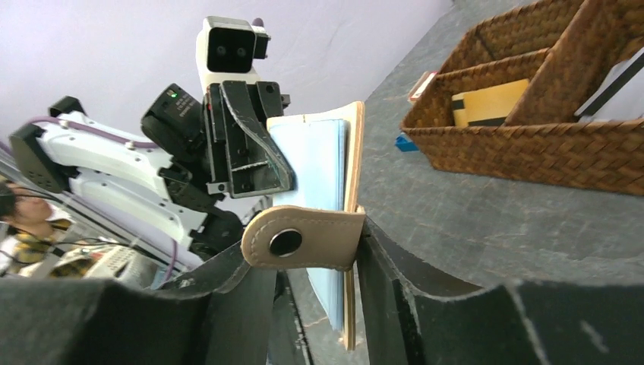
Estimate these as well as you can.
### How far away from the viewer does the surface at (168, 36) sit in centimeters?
70.5 centimeters

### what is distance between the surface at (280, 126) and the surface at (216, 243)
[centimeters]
34.1 centimeters

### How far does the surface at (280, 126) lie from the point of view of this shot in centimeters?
23.8 centimeters

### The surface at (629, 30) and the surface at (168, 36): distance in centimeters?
76.1 centimeters

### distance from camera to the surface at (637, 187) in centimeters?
23.6 centimeters

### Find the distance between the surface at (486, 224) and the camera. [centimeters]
32.5 centimeters

